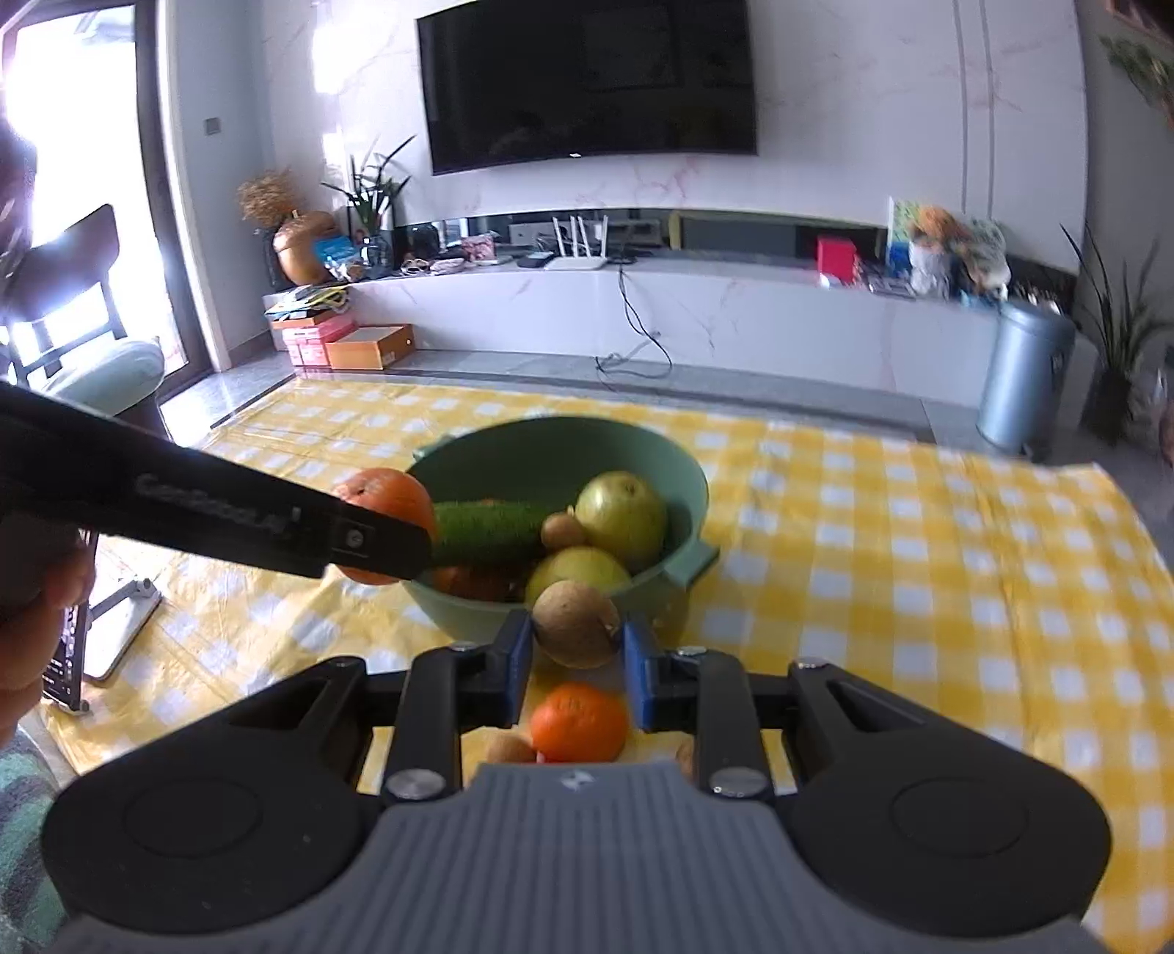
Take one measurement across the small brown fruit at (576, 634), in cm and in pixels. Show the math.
Physical size ≈ 2.4 cm
Edge pixels: (576, 580), (576, 668)
Size in pixels = 668 - 580 = 88 px
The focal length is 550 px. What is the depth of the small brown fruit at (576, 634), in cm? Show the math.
Distance from the camera = focal length × physical size / size in pixels = 550 × 2.4 / 88 = 15.0 cm
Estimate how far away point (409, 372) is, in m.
1.867
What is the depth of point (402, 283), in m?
1.930
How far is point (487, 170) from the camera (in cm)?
179.1
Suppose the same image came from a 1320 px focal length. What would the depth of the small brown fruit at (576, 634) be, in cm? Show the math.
Distance from the camera = focal length × physical size / size in pixels = 1320 × 2.4 / 88 = 36.0 cm
